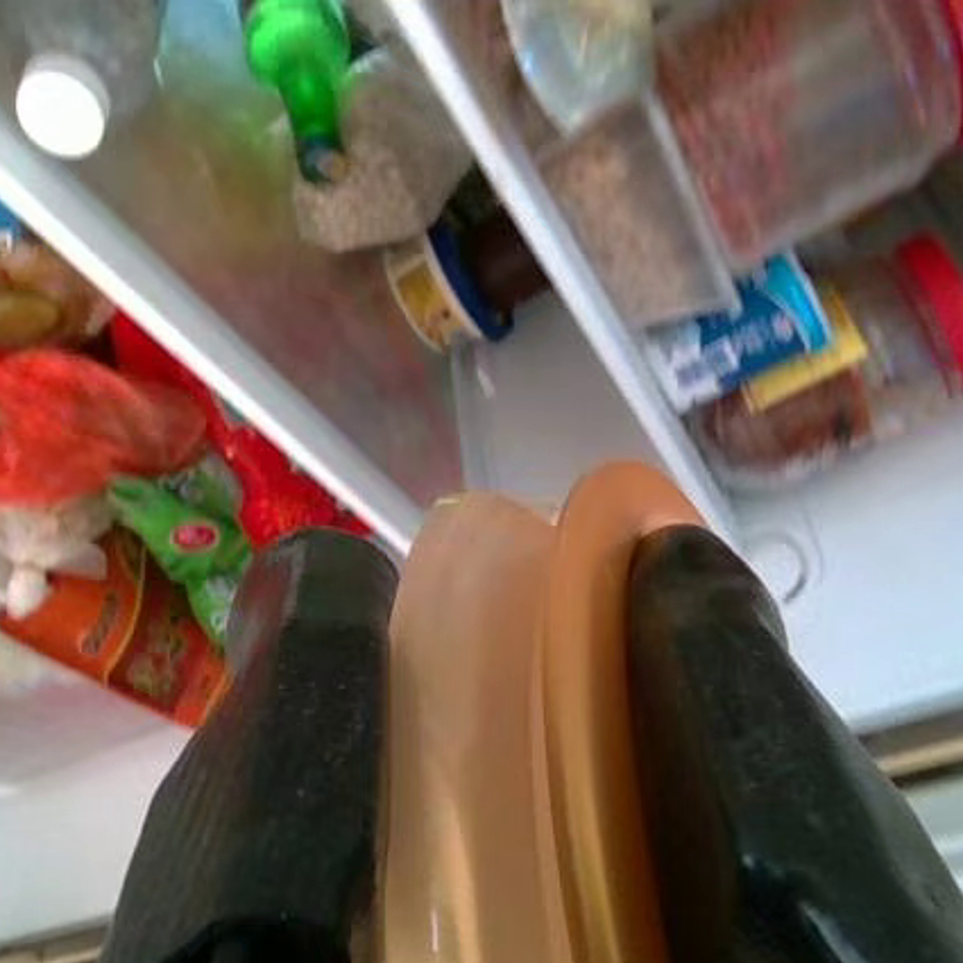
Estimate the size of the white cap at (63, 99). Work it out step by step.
True size ≈ 3.1 cm
Edge pixels: (47, 150), (78, 57)
Apparent size = √((78 - 47)² + (150 - 57)²) = 98 px
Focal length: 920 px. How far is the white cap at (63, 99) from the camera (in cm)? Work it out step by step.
Depth = focal length · true size / apparent size = 920 · 3.1 / 98 = 29.1 cm
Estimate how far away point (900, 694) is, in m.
0.468
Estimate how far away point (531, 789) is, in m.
0.069
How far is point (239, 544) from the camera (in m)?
0.538
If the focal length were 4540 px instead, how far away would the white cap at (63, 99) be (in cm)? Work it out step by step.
Depth = focal length · true size / apparent size = 4540 · 3.1 / 98 = 143.6 cm
